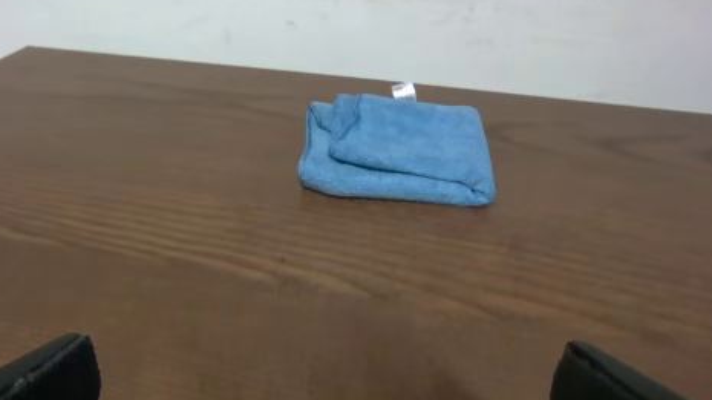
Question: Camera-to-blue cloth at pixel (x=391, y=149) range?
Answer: 0.42 m

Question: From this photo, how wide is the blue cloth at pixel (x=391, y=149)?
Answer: 0.15 m

